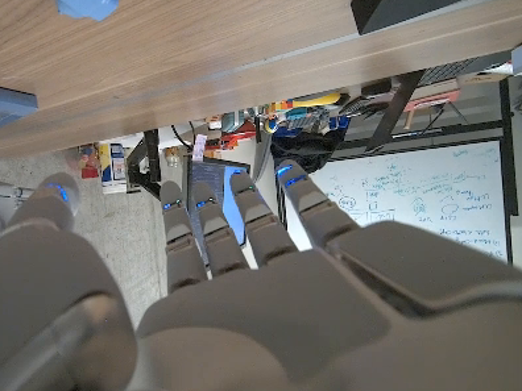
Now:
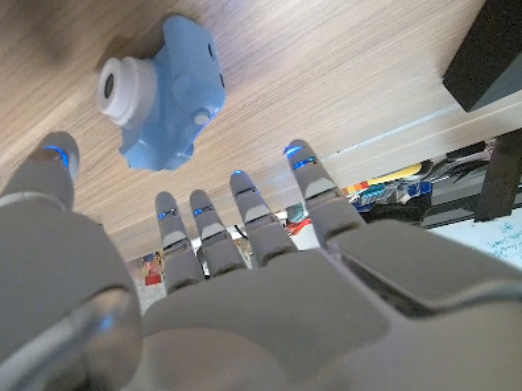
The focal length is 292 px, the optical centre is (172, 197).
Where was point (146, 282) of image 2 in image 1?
[83, 175]
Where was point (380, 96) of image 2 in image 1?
[300, 5]
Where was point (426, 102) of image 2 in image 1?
[341, 21]
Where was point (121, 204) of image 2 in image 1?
[56, 74]
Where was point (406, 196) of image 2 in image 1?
[326, 128]
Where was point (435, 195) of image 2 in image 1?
[350, 133]
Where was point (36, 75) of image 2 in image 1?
out of view
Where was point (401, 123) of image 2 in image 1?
[318, 40]
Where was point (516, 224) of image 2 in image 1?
[398, 165]
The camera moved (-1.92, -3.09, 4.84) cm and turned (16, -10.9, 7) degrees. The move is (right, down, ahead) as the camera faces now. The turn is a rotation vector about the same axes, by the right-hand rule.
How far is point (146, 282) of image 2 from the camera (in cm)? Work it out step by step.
Same point in image 1: (83, 175)
Lens distortion: small, but non-square pixels can throw off triangulation
Estimated depth: about 131.7 cm
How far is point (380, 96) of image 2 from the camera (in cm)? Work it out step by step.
Same point in image 1: (300, 5)
Lens distortion: small, but non-square pixels can throw off triangulation
Estimated depth: about 28.6 cm
